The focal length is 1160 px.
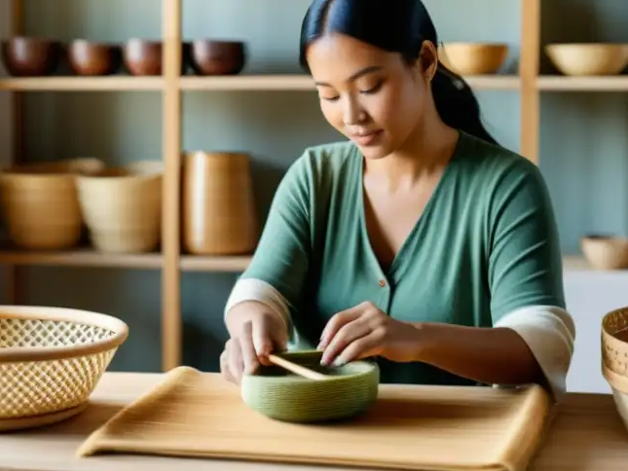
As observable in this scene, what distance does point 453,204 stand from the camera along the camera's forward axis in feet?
6.59

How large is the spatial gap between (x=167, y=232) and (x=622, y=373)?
1916 millimetres

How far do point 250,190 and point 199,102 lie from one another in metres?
0.42

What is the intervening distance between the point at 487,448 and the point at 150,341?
7.73ft

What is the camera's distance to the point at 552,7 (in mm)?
3468

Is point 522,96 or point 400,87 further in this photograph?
point 522,96

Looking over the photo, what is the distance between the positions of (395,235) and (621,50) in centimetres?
138

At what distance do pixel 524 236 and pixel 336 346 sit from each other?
449mm

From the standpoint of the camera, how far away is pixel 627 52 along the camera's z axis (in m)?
3.15

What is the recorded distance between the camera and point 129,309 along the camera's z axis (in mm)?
3758

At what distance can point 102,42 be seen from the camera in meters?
3.66

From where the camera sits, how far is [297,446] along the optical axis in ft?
4.96

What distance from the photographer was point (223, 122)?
3.66m

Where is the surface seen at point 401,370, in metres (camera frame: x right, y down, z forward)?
(0.15, 0.24, 2.05)

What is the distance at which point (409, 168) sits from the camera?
80.8 inches

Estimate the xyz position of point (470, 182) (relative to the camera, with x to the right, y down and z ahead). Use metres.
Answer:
(0.27, -0.09, 2.00)

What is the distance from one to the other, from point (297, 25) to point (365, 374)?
84.7 inches

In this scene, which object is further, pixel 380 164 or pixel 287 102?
pixel 287 102

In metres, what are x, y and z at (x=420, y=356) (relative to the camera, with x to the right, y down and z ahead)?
(0.16, 0.18, 1.74)

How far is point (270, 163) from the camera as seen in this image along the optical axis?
3.66 m

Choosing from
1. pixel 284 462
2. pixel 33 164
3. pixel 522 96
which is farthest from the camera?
pixel 33 164

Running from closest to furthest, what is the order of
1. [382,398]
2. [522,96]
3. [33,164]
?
[382,398]
[522,96]
[33,164]

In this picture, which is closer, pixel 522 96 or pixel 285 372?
pixel 285 372
